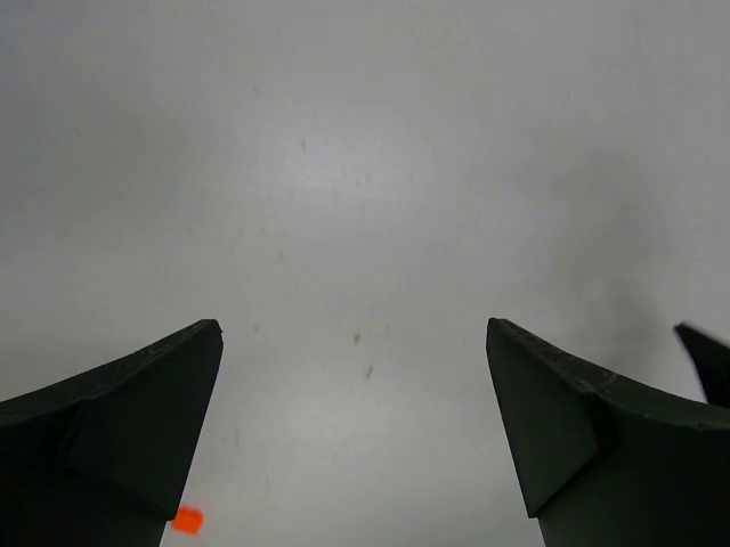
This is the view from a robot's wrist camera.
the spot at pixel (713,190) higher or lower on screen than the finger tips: higher
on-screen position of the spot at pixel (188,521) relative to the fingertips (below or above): below
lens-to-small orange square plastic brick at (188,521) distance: 27.2 cm
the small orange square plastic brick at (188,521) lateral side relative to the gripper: left
